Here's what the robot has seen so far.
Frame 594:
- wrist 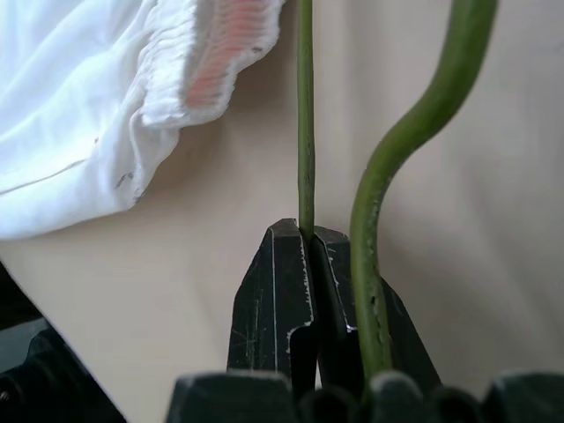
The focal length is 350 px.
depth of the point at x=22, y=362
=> 36.4cm
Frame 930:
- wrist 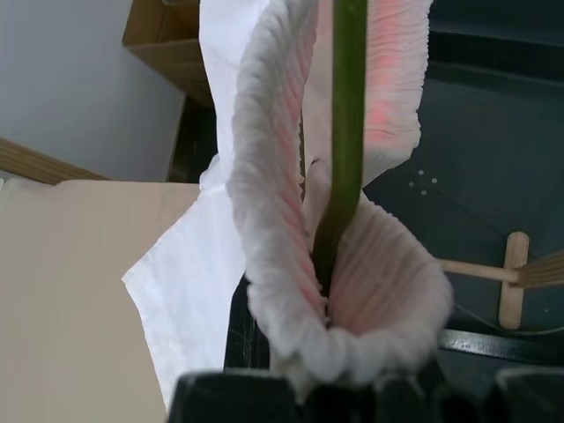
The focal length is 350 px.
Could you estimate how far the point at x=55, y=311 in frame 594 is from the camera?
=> 24.8cm
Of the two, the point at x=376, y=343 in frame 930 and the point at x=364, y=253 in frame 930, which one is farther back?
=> the point at x=364, y=253 in frame 930
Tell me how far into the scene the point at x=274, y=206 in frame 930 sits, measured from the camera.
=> 9.2cm
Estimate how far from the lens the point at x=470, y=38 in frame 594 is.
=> 5.2cm
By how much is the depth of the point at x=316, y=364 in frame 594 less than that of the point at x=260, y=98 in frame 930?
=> 3.7cm
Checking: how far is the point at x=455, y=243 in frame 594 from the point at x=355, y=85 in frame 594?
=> 6.3cm
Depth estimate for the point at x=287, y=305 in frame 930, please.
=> 7.8cm
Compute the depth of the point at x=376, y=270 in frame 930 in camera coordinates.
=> 9.5cm
